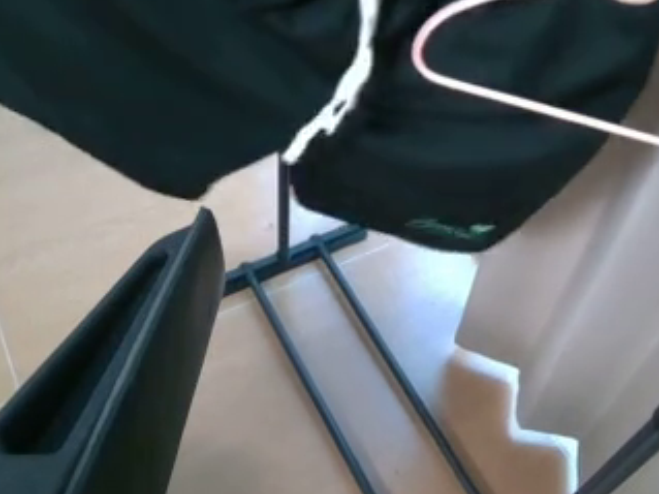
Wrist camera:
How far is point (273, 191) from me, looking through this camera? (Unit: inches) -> Approx. 63.9 inches.
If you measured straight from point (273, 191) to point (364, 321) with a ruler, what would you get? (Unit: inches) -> Approx. 16.6 inches.
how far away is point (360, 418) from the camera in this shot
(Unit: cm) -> Approx. 128.1 centimeters.
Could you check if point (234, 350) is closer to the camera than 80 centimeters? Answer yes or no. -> No.
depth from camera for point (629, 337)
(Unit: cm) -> Approx. 93.1 centimeters.
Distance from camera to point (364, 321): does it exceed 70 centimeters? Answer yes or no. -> Yes.
